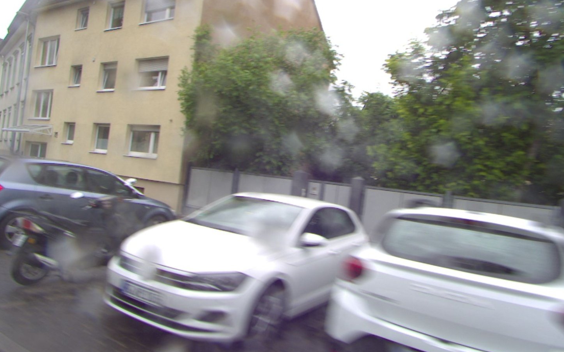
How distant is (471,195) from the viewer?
9.23 metres

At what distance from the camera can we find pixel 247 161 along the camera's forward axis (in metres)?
13.1

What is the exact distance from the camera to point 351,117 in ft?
44.6

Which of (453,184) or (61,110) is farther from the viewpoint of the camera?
(61,110)

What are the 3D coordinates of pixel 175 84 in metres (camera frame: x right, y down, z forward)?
(-4.02, -3.31, 15.04)

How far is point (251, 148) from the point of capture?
12812 mm

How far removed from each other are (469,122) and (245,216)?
5.72 m

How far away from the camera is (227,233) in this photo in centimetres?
411

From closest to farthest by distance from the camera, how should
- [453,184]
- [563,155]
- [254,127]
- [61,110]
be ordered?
[563,155] → [453,184] → [254,127] → [61,110]

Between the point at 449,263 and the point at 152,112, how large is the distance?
1473 centimetres

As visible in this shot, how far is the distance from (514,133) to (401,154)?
2.82 m

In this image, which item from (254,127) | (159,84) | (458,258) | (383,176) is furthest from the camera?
(159,84)

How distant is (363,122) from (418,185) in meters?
2.73

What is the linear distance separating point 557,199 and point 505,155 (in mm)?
1467

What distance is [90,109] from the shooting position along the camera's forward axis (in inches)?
711

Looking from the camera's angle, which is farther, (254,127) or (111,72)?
(111,72)

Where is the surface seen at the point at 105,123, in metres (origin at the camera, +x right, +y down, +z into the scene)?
(-7.70, -2.20, 17.38)

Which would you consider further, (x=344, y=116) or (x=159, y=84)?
(x=159, y=84)

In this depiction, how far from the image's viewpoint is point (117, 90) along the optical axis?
1700 centimetres

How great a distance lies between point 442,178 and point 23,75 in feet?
80.8

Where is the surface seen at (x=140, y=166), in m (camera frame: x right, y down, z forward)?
(-5.60, -0.34, 15.70)

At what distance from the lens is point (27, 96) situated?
2167cm

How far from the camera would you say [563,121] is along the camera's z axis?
7.90 metres
